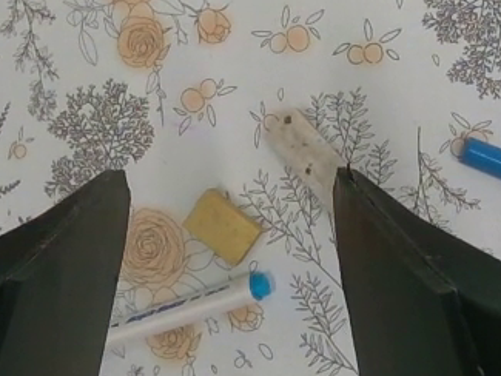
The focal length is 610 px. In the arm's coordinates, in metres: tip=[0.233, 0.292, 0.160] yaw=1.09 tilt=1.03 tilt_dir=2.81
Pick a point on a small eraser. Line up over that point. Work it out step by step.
Small eraser: pixel (215, 221)
Going straight down, the gripper lands at: (303, 187)
Offset right in the image ≈ -0.041 m
Offset up in the image ≈ -0.016 m
Image right, in the arm's axes = (cos(yaw), sin(yaw)) = (cos(1.09), sin(1.09)) = (0.462, 0.887)
Image up, in the arm's axes = (-sin(yaw), cos(yaw)) = (-0.887, 0.462)
Move = offset right · image right + offset up · image up = -0.041 · (0.462, 0.887) + (-0.016) · (-0.887, 0.462) = (-0.005, -0.044) m
Target = tip + move = (0.233, 0.292) + (-0.005, -0.044) = (0.228, 0.248) m
Distance to move = √((-0.005)² + (-0.044)²) = 0.044 m
Lined up to begin with (within 0.02 m)? 0.044 ≥ 0.02, so no
